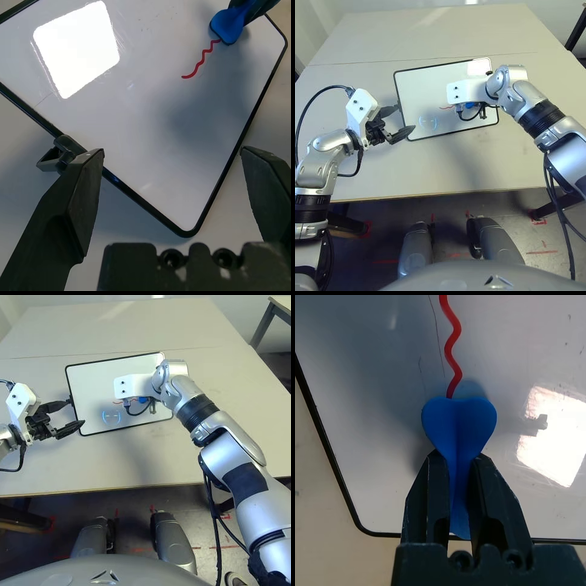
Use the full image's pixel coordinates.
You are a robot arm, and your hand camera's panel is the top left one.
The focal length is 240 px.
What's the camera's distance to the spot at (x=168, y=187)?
Its depth is about 110 mm.
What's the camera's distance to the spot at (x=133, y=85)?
Its depth is about 114 mm.
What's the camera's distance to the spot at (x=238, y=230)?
Its depth is about 189 mm.
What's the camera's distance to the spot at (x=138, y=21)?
Its depth is about 124 mm.
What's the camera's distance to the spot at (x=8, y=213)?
Its depth is about 174 mm.
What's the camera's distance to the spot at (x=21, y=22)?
Its depth is about 98 mm.
